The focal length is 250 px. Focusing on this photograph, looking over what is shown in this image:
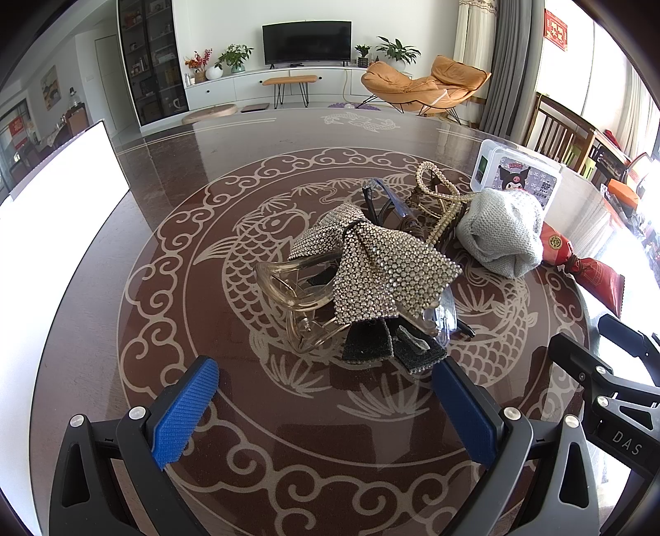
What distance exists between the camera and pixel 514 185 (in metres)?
0.167

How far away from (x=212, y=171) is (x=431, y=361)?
0.856 ft

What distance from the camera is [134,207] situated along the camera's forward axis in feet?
0.675

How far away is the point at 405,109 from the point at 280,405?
1.766m

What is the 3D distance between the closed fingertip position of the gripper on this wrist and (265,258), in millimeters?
68

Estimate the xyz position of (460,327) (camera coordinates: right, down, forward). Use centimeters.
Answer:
(7.5, 2.2, 12.2)

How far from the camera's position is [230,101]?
2060 millimetres

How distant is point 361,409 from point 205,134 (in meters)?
0.413

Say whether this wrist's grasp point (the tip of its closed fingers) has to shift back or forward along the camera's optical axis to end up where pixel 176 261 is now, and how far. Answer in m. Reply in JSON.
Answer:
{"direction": "forward", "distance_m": 0.026}

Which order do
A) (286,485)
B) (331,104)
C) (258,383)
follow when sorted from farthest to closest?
1. (331,104)
2. (258,383)
3. (286,485)

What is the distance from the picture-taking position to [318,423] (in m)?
0.100

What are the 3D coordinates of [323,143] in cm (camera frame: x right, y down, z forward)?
(0.0, -16.6, 26.2)

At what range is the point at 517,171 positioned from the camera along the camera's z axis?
15.6 cm

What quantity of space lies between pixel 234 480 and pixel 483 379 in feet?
0.431

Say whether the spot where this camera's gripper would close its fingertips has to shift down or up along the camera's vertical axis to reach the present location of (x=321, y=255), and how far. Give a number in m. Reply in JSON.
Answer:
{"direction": "up", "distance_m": 0.047}

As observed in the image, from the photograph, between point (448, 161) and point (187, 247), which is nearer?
point (187, 247)

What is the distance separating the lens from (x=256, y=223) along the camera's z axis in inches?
6.94

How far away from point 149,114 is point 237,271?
356.6 centimetres

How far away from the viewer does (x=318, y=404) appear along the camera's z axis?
0.106 metres

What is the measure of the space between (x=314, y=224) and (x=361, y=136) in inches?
7.43

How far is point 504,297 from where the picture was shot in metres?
0.137

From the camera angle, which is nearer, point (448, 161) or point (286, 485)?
point (286, 485)

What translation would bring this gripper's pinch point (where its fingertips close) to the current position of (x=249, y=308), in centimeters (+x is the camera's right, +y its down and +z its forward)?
(-4.0, -2.3, 0.4)

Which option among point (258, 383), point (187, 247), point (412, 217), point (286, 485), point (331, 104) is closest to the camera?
point (286, 485)

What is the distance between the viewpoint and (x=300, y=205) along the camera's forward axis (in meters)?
0.188

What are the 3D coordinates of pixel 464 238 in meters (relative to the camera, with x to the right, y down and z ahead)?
(0.087, -0.030, 0.136)

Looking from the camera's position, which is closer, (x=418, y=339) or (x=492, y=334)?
(x=418, y=339)
